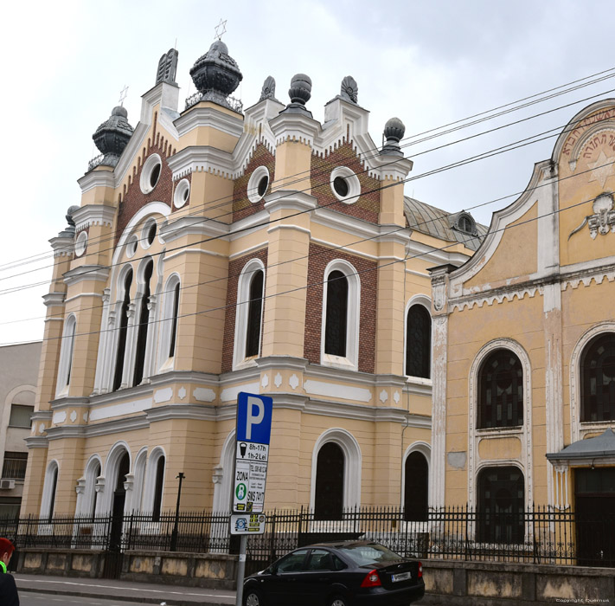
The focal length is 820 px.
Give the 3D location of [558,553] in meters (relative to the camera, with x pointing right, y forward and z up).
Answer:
(5.48, 17.98, -5.47)

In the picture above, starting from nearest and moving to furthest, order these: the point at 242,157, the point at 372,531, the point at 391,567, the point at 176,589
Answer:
the point at 391,567
the point at 176,589
the point at 372,531
the point at 242,157

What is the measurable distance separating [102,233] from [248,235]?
10.8 metres

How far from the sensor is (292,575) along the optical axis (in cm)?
1480

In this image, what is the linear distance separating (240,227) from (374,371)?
7339mm

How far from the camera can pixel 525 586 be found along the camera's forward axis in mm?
15258

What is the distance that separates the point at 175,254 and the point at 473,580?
18.8 m

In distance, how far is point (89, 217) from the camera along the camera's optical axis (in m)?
38.5

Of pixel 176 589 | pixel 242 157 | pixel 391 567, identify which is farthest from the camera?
pixel 242 157

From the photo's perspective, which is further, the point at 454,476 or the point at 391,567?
the point at 454,476

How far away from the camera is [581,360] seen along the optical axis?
19.3m

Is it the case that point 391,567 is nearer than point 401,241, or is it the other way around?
point 391,567

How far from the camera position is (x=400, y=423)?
29531 millimetres

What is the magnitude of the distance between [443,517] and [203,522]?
256 inches

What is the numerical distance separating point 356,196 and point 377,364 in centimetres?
634

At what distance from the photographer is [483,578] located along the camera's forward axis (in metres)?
16.0

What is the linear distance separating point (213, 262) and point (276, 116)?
5.87 meters

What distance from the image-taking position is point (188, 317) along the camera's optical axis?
30.0 meters

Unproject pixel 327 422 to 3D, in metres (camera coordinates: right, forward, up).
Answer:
(0.68, 28.03, -4.08)

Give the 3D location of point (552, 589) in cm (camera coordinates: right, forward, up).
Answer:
(443, 1488, -517)

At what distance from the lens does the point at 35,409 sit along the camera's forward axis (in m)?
40.1

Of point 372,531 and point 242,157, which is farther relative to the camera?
point 242,157

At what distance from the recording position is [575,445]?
18.7m
